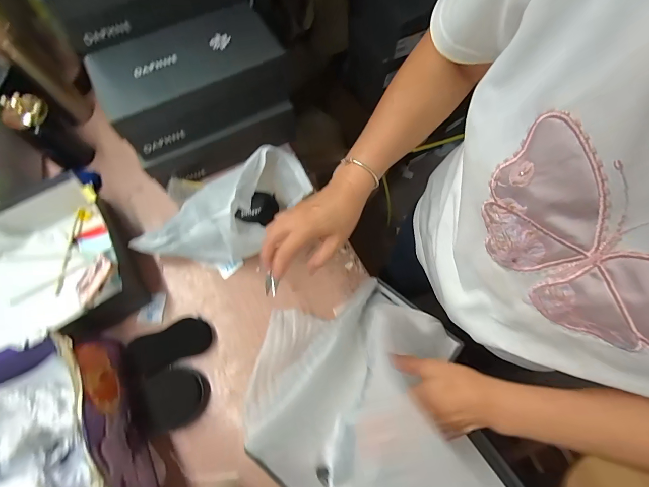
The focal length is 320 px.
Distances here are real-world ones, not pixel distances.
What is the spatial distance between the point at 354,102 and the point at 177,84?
75.5 cm

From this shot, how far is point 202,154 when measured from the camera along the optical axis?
61.1cm

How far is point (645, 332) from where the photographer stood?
21.3cm

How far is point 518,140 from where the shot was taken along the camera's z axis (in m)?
0.227

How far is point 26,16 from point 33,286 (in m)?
0.489

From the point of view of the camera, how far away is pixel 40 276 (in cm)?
56.4

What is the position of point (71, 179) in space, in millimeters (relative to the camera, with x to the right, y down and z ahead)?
(-451, -114, 575)

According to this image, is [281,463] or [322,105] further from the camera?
[322,105]

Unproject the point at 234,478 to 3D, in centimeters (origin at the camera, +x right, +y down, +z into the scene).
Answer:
(-13.5, 35.1, 48.3)

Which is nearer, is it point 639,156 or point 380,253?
point 639,156

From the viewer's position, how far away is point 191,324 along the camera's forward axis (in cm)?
54.8

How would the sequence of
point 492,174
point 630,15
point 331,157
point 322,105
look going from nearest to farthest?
point 630,15, point 492,174, point 322,105, point 331,157

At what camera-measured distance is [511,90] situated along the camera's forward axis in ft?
0.744

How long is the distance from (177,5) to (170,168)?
26.8 cm

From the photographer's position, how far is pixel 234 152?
64.5 centimetres

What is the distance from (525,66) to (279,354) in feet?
1.492

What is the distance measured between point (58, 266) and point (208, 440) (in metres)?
0.401

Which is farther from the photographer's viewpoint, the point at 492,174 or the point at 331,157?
the point at 331,157

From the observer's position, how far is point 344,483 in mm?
443

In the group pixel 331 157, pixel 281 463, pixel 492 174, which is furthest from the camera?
pixel 331 157

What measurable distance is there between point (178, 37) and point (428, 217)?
53.0 cm

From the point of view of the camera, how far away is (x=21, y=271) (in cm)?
55.6

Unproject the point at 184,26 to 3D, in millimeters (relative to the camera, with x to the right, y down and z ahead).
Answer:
(-245, -380, 566)
